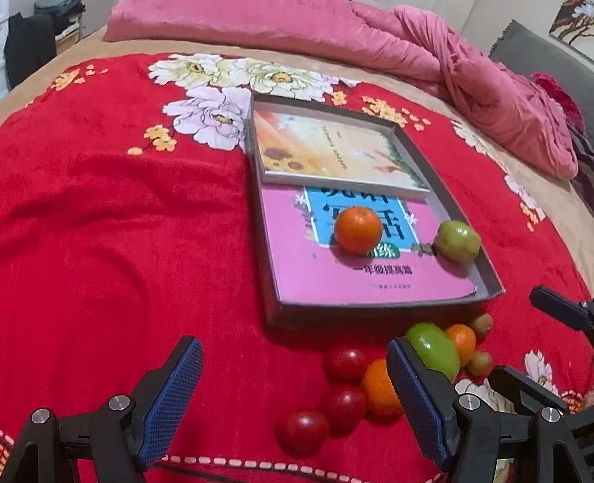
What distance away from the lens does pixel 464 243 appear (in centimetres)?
26.2

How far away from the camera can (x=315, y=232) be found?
0.260 m

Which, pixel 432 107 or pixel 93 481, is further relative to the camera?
pixel 432 107

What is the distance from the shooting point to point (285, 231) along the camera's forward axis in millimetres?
252

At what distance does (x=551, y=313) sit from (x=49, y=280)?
37.5 centimetres

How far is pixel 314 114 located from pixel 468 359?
346mm

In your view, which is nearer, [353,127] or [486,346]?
[486,346]

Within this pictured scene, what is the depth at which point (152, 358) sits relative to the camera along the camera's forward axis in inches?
6.18

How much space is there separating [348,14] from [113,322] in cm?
125.1

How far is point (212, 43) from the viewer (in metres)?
0.575

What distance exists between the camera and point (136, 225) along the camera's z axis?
229 mm

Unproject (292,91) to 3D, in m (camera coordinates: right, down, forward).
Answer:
(-0.007, -0.238, 0.437)

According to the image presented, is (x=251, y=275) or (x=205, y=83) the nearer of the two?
(x=251, y=275)

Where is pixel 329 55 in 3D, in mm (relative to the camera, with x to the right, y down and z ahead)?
(80, -467, 649)

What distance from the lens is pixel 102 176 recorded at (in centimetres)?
23.2

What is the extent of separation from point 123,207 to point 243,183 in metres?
0.113

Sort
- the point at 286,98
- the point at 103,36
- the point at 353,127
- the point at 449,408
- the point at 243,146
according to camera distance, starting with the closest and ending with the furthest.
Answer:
the point at 449,408, the point at 243,146, the point at 286,98, the point at 353,127, the point at 103,36

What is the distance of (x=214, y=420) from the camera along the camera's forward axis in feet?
0.484

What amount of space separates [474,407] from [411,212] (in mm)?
280

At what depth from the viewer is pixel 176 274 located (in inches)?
7.95

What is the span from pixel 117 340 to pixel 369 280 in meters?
0.194

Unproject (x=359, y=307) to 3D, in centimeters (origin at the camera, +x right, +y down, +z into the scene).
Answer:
(4.0, 4.2, 18.7)

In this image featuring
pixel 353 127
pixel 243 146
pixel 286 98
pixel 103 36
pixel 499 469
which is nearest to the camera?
pixel 499 469
